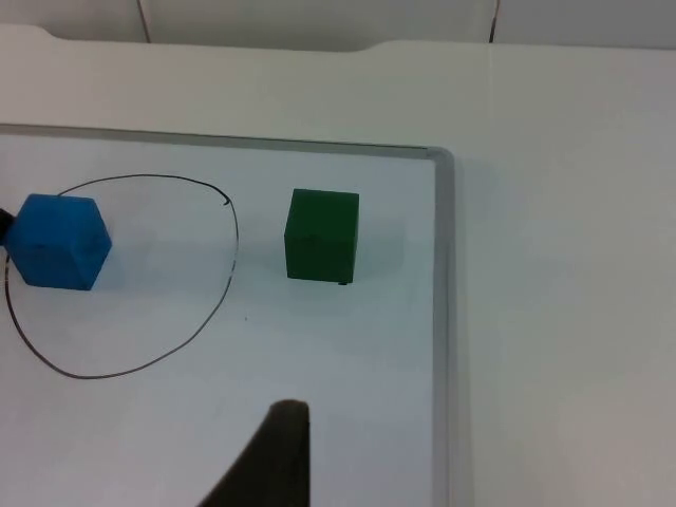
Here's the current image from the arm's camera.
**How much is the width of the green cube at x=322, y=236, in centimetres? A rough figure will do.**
5 cm

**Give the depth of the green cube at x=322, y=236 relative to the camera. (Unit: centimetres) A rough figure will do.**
45 cm

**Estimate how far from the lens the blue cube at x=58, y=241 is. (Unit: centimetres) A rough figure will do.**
44 cm

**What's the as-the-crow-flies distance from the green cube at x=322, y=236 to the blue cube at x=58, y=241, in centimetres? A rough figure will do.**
18 cm

